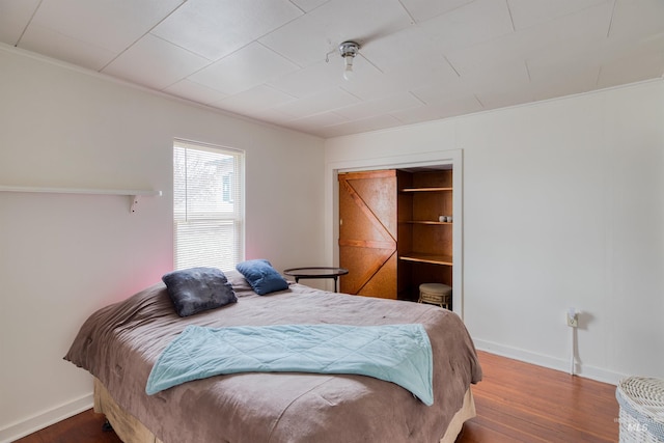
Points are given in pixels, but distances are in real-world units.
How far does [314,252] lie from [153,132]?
7.92 ft

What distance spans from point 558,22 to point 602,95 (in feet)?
4.68

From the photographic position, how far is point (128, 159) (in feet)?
8.41

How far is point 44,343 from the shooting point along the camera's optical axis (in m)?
2.17

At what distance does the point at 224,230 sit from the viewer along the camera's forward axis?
3336 mm

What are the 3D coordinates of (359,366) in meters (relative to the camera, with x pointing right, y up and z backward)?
(0.12, -0.64, -1.42)

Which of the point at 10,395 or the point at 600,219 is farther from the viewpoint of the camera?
the point at 600,219

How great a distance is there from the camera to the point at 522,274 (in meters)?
3.10

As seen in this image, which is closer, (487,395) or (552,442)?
(552,442)

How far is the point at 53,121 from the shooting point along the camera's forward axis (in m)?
2.20

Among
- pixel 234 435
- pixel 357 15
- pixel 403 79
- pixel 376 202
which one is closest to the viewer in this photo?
pixel 234 435

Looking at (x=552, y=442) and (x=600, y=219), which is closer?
(x=552, y=442)

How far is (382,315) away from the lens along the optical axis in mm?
2207

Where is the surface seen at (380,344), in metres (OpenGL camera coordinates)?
(0.25, -0.64, -1.65)

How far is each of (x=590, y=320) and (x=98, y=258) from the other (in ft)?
13.3

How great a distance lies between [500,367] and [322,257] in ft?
8.02

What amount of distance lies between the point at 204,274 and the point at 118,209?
2.74ft

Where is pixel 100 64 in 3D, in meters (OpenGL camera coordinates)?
(-1.63, 1.10, -2.25)

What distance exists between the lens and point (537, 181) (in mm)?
3006

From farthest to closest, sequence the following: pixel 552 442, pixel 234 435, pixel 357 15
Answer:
pixel 552 442
pixel 357 15
pixel 234 435

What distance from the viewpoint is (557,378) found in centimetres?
275

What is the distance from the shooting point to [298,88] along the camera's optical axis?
2643 millimetres

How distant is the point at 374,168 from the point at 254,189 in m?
1.55
